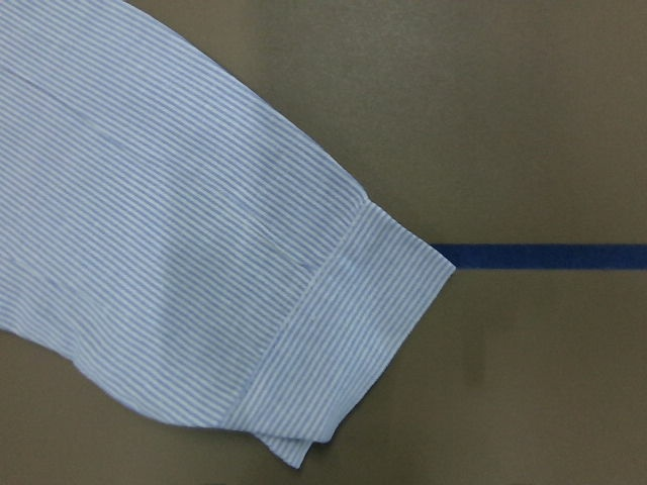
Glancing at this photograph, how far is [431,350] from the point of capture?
0.614ft

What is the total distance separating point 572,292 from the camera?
0.18 metres

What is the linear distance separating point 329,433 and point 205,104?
140 millimetres

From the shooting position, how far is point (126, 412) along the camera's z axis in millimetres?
197

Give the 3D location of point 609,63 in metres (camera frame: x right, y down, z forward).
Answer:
(0.112, -0.070, 0.183)

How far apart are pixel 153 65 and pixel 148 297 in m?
0.10

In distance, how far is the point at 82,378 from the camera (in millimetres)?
199

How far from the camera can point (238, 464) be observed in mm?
193

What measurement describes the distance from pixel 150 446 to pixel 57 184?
0.381 ft

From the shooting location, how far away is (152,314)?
0.19 m

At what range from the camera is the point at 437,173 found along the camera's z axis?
0.616ft

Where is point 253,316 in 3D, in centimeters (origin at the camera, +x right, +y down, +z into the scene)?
(-2.8, 3.0, 18.5)

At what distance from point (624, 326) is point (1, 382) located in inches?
10.19

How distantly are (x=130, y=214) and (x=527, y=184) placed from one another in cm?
16.0

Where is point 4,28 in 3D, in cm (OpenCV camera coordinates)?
(-13.7, -9.1, 19.8)

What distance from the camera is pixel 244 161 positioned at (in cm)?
18.7

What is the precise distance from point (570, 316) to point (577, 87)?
0.09m

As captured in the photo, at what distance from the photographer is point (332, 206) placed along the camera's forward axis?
185 mm
